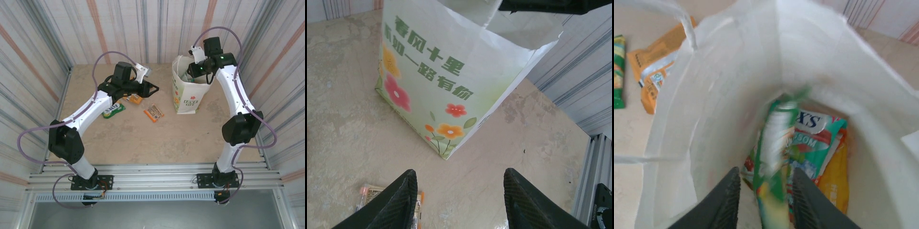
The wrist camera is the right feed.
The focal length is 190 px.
The paper bag at (709, 95) is how far from the camera (m)?
Answer:
0.170 meters.
Which of these is closer to the viewer: the surface at (628, 35) or the surface at (842, 137)?
Answer:
The surface at (842, 137).
Camera distance of the surface at (889, 221) (m)?
Answer:
0.166 meters.
What's the range from the camera to the surface at (725, 43) (m)?
Answer:
0.156 meters.
